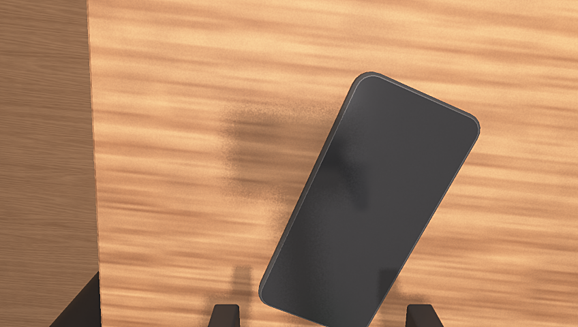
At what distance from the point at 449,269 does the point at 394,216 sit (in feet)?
0.183

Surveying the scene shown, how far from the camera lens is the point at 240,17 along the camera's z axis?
0.633ft

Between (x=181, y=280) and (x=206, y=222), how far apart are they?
4.4 centimetres

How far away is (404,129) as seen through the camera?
0.200 m

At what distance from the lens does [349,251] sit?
0.726ft

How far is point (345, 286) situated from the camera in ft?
0.748

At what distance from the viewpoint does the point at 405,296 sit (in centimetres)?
23.9

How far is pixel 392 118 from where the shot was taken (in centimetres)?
19.9

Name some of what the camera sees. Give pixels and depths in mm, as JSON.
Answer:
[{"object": "phone", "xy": [367, 201], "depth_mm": 212}]

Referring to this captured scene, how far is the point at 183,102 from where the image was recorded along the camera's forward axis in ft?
0.675

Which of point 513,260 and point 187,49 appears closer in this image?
point 187,49

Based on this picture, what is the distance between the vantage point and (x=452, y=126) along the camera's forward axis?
19.9cm

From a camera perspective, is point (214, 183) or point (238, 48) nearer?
point (238, 48)

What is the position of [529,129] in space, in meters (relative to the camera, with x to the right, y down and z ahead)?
(0.132, -0.019, 0.208)

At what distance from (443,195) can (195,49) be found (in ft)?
0.512

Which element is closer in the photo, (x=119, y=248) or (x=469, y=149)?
(x=469, y=149)

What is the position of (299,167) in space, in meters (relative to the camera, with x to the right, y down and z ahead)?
(0.006, 0.003, 0.216)

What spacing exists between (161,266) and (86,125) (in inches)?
41.36
